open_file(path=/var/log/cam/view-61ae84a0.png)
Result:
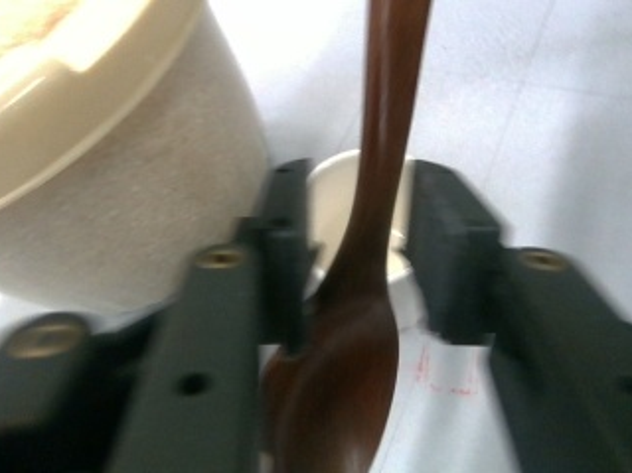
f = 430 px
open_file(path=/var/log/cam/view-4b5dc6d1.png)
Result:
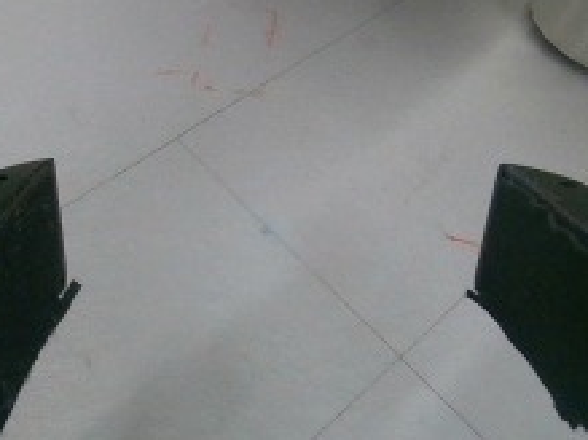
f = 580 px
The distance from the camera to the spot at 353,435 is 14 centimetres.
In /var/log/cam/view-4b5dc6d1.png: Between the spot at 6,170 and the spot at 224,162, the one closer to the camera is the spot at 6,170.
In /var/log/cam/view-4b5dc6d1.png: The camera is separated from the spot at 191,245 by 16 centimetres.
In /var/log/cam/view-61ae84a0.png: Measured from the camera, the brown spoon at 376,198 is 10 centimetres away.
